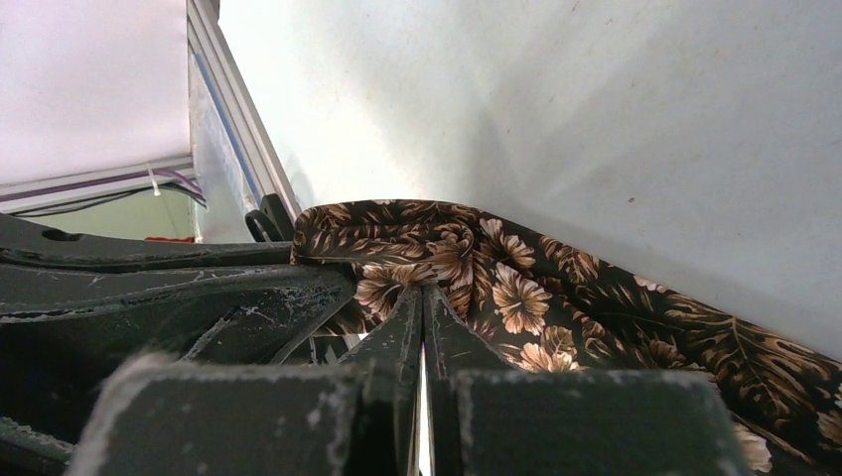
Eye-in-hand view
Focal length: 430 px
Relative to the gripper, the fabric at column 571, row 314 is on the right.
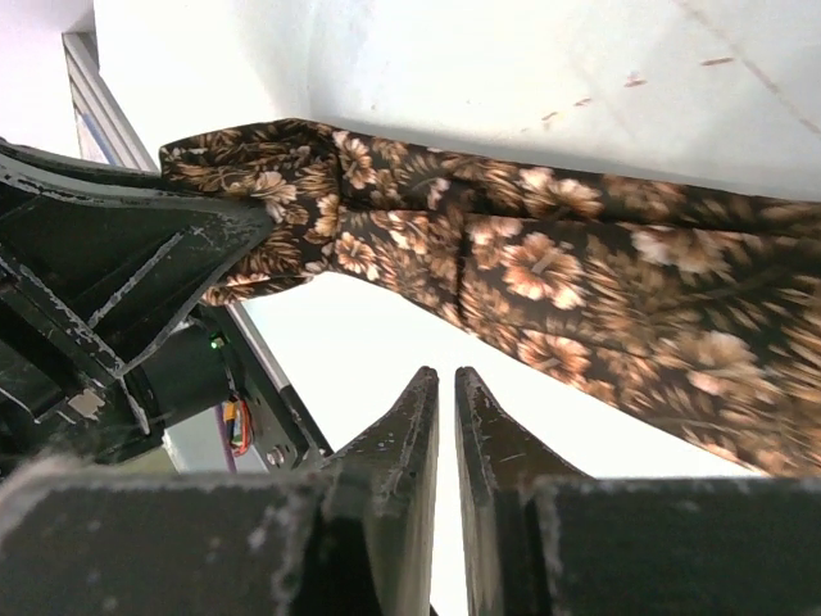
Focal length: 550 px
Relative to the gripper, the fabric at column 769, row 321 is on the right.
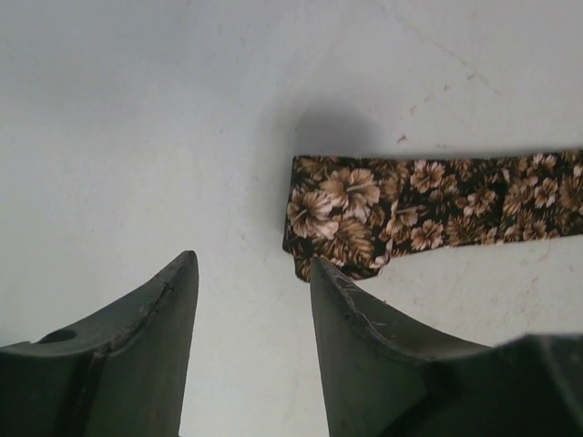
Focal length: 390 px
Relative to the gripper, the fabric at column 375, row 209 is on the right.
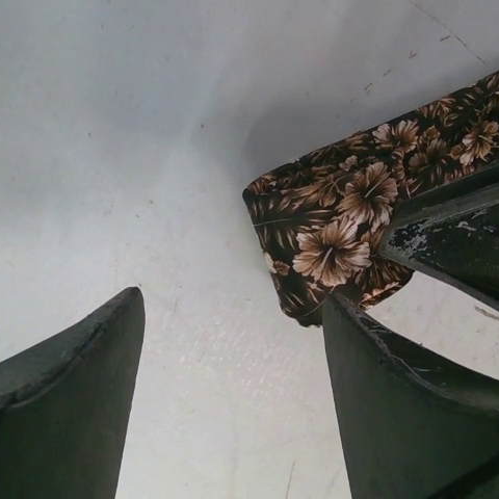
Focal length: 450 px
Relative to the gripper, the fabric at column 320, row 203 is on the right.
